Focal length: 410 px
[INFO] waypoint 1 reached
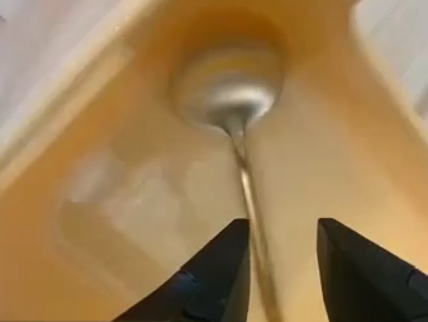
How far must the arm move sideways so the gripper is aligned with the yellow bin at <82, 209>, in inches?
3.0 inches to the left.
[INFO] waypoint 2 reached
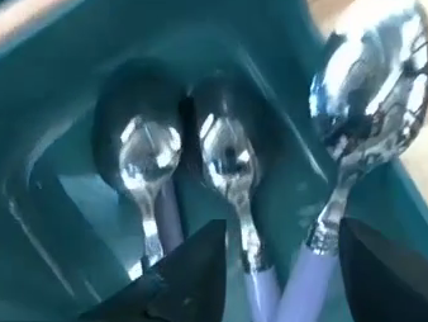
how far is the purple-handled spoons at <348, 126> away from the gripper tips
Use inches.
Approximately 1.4 inches.
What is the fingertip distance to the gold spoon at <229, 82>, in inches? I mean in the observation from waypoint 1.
Approximately 2.6 inches.
